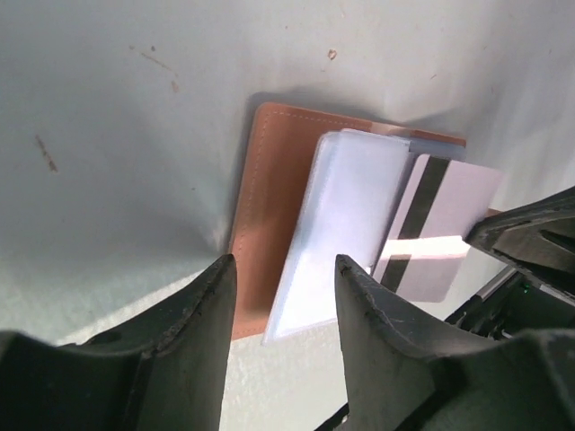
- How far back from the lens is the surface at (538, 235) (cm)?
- about 20.6 cm
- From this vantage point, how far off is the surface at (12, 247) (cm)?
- about 10.6 cm
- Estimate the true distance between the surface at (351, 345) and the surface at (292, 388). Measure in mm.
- about 144 mm
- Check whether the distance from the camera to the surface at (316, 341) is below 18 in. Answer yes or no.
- yes
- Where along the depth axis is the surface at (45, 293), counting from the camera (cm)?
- about 11.6 cm
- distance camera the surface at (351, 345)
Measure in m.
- about 0.105 m
